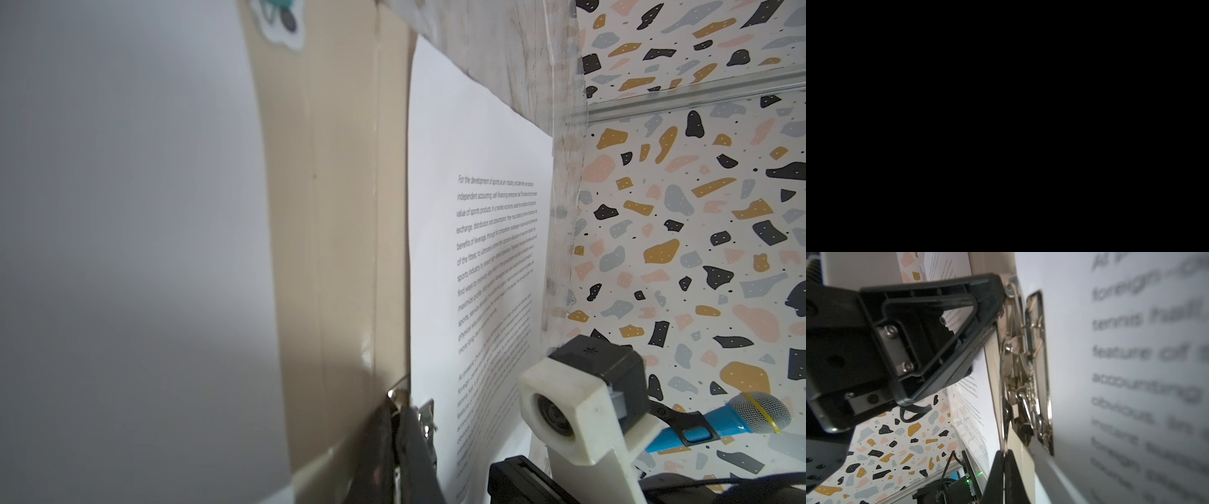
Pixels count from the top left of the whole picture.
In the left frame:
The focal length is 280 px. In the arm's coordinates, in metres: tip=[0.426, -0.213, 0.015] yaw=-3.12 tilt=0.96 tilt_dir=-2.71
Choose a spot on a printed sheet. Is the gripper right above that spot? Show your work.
Printed sheet: pixel (480, 244)
Where the gripper would land: (384, 423)
Offset right in the picture ≈ 0.074 m
Offset up in the picture ≈ 0.053 m
Picture right, in the arm's axes = (cos(yaw), sin(yaw)) = (cos(-3.12), sin(-3.12)) = (-1.000, -0.022)
Picture up, in the arm's axes = (-sin(yaw), cos(yaw)) = (0.022, -1.000)
Move = offset right × picture right + offset up × picture up = 0.074 × (-1.000, -0.022) + 0.053 × (0.022, -1.000) = (-0.073, -0.055) m
New position = tip + move = (0.426, -0.213) + (-0.073, -0.055) = (0.353, -0.268) m
Length of the move = √((-0.073)² + (-0.055)²) = 0.091 m
Lined up (within 0.02 m)? 0.091 ≥ 0.02, so no
